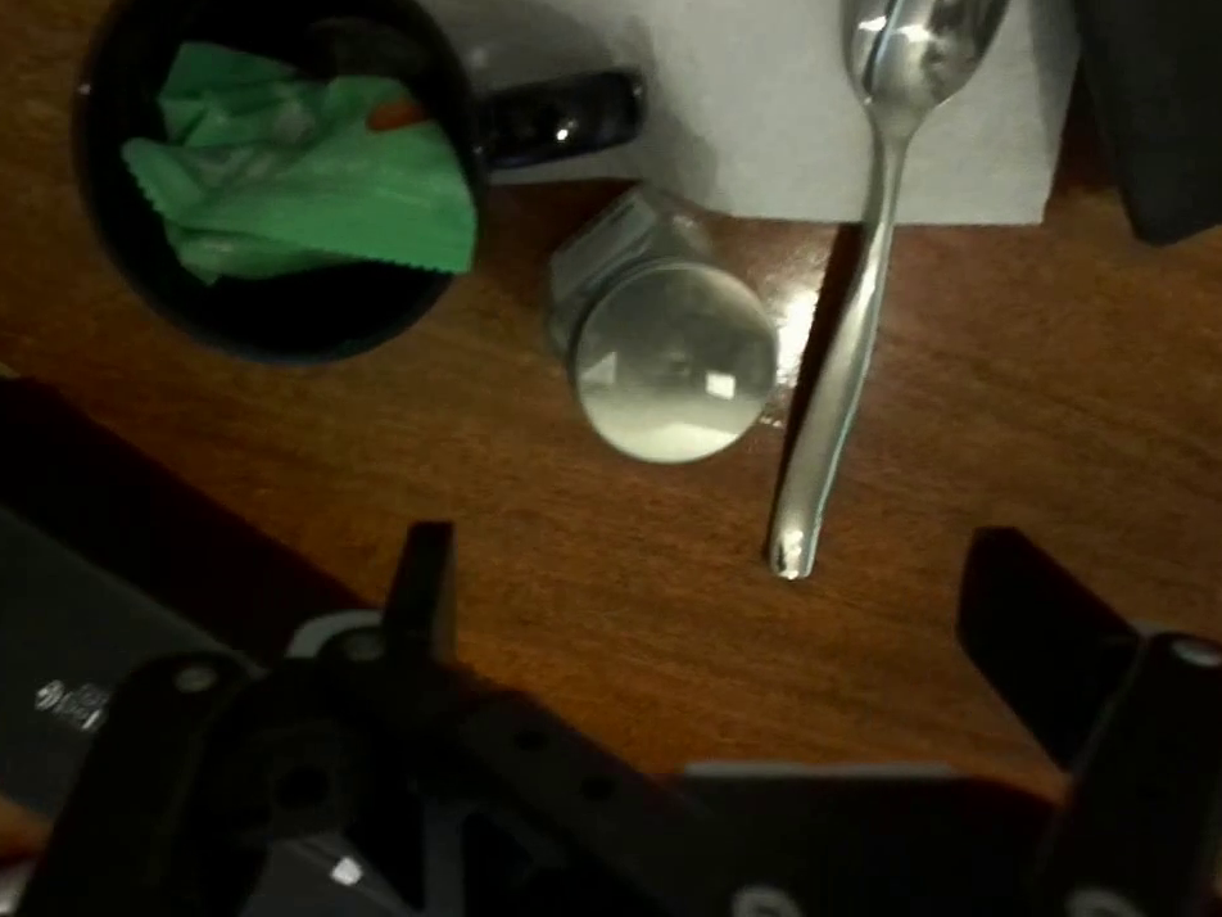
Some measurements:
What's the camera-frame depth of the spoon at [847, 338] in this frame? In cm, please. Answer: 29.1 centimeters or so.
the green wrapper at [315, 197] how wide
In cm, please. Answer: Approximately 4.7 centimeters.
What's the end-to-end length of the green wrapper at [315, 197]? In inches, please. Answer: Estimated 2.8 inches.
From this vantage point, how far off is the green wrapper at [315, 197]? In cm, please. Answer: I'd say 19.1 centimeters.
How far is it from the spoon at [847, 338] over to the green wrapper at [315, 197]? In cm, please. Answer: It's about 17.4 centimeters.
